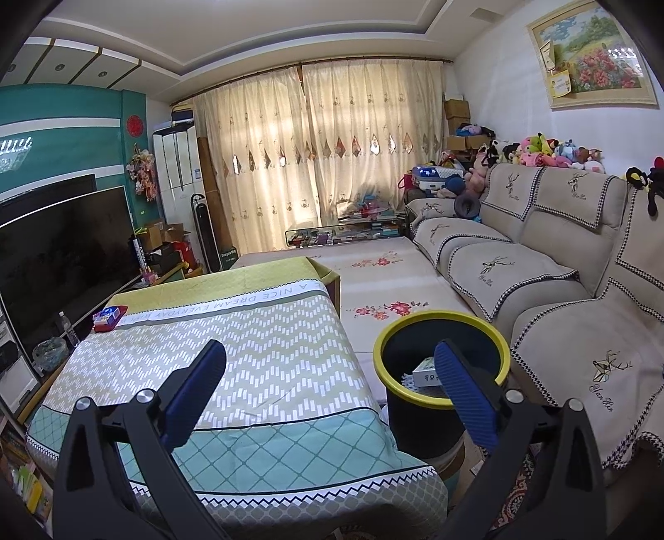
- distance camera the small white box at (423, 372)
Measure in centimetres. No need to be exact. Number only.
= 40
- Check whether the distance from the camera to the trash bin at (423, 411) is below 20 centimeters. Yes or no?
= no
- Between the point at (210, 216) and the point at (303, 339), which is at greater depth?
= point at (210, 216)
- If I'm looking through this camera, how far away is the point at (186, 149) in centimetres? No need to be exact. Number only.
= 226
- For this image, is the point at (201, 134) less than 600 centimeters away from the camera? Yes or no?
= yes
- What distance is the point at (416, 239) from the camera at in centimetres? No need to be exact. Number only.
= 212
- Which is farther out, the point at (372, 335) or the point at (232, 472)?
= point at (372, 335)
